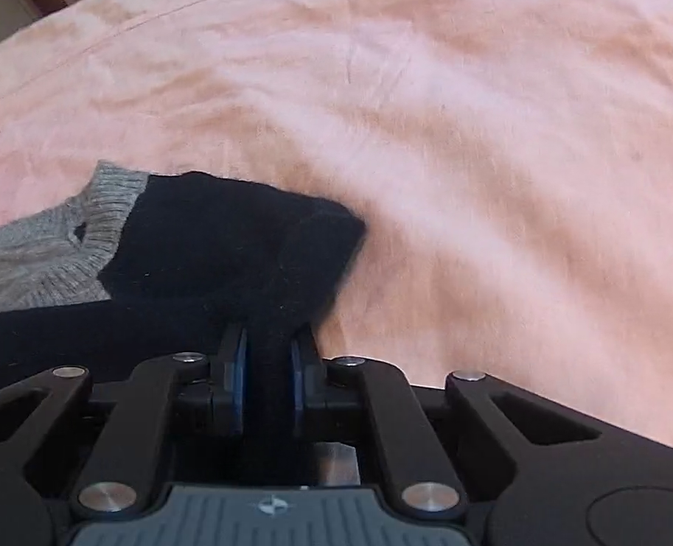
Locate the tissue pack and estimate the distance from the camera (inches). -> Not in view
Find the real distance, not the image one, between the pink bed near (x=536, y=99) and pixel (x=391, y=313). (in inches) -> Approximately 3.8 in
